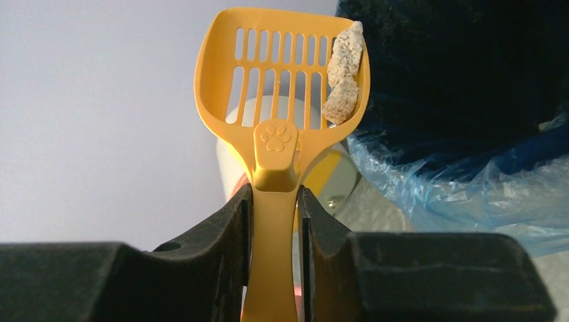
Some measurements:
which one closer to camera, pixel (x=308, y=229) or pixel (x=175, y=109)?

pixel (x=308, y=229)

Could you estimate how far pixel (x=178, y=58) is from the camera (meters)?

0.508

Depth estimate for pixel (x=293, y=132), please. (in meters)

0.132

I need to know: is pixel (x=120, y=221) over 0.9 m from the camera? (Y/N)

N.

